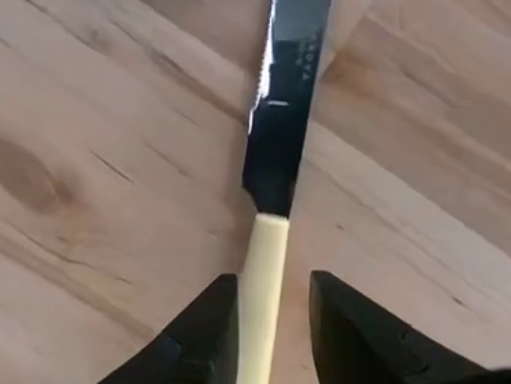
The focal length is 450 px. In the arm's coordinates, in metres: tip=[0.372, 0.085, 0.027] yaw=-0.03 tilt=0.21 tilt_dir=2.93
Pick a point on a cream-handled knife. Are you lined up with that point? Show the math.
Cream-handled knife: pixel (265, 282)
Going straight down, the gripper lands at: (281, 252)
Gap right in the picture: about -0.005 m
Gap up in the picture: about -0.009 m
Picture right, in the arm's axes = (cos(yaw), sin(yaw)) = (cos(-0.03), sin(-0.03)) = (1.000, -0.030)
Picture up, in the arm's axes = (-sin(yaw), cos(yaw)) = (0.030, 1.000)
Move = gap right * picture right + gap up * picture up = -0.005 * (1.000, -0.030) + (-0.009) * (0.030, 1.000) = (-0.005, -0.009) m
Target = tip + move = (0.372, 0.085) + (-0.005, -0.009) = (0.367, 0.076) m
Length of the move = sqrt((-0.005)^2 + (-0.009)^2) = 0.010 m
Lined up (within 0.02 m)? 0.010 < 0.02, so yes
